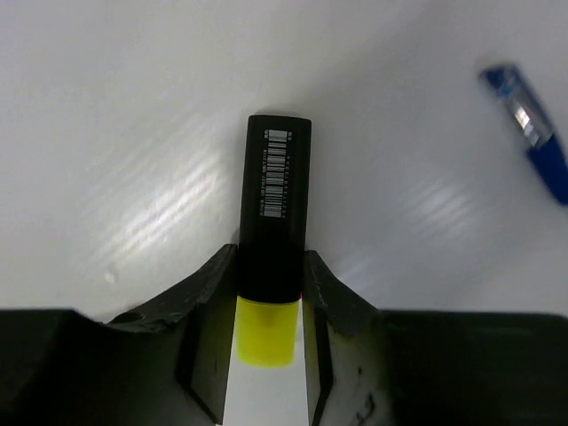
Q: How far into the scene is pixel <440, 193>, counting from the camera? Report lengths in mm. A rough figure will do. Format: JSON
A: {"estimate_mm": 144}
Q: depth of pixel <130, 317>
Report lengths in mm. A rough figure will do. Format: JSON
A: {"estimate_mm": 73}
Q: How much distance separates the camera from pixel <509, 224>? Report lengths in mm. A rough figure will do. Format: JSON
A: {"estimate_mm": 148}
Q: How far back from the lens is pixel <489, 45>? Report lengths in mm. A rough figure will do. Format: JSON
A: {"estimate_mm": 129}
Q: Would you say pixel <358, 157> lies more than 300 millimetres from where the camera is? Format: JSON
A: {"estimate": false}
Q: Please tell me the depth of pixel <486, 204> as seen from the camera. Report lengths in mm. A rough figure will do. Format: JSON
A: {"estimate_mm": 146}
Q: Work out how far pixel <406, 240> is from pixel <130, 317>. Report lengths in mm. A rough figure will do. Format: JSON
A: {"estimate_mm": 115}
